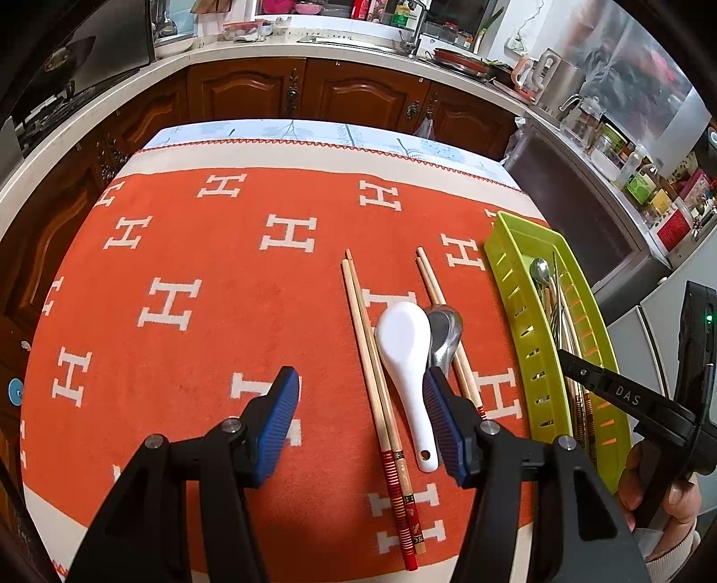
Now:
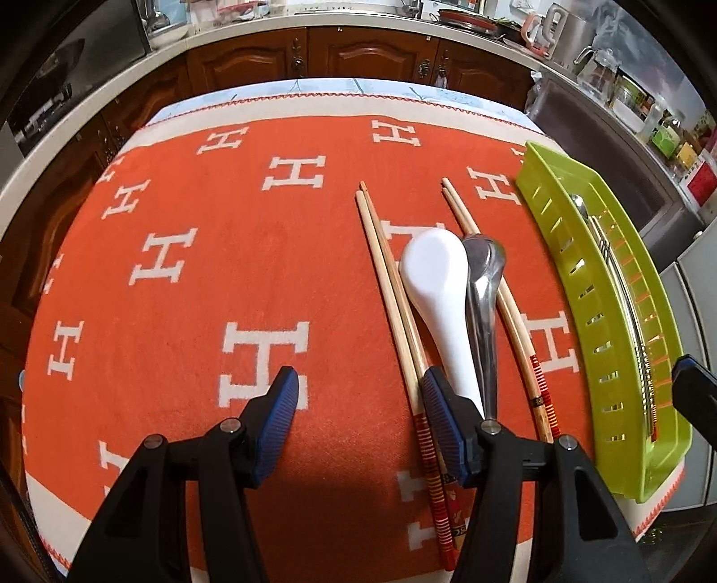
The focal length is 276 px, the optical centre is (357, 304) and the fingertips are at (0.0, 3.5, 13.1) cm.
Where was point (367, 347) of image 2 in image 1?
[347, 398]
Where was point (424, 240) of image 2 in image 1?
[396, 314]
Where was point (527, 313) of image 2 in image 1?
[478, 371]
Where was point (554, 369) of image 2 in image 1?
[499, 416]
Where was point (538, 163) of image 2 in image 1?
[505, 234]
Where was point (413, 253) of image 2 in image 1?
[386, 323]
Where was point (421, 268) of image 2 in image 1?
[392, 338]
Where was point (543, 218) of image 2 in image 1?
[503, 284]
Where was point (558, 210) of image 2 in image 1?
[517, 279]
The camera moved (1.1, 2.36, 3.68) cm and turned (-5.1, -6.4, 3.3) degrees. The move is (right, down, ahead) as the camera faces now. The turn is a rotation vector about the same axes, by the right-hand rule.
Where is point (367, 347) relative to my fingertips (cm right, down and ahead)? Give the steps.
In image 1: (347, 398)
Lens distortion: too large to triangulate
Depth by eye ~ 13.9 cm
Right of the camera = (x - centre x) * depth / focal length = (367 - 357) * 13.9 / 276 = 0.5 cm
Down from the camera = (y - centre y) * depth / focal length = (347 - 304) * 13.9 / 276 = 2.2 cm
Offset = (right, down, depth) - fingertips = (0.5, 2.2, 13.9) - (0.0, 3.5, 13.1) = (0.5, -1.3, 0.8) cm
Between the fingers? maybe
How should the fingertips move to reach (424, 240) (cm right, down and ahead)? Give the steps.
In image 1: (396, 314)
Lens distortion: small
Corrected for the turn = (396, 314) rotated by (5.1, 6.4, -3.3) degrees = (428, 286)
Parallax in y = 286 - 240 = 46 px
Pixels from centre = 286 - 304 = -18 px
Depth = (focal length * move down - pixels from centre * move ahead) / parallax = (276 * 2.36 - (-18) * 3.68) / 46 = (651.36 - (-66.24)) / 46 = 717.6 / 46 = 15.6 cm
Right of the camera ~ 4.0 cm
Down from the camera ~ -3.7 cm
Offset = (right, down, depth) - fingertips = (4.0, -3.7, 15.6) - (0.0, 3.5, 13.1) = (4.0, -7.2, 2.5) cm
Between the fingers? no
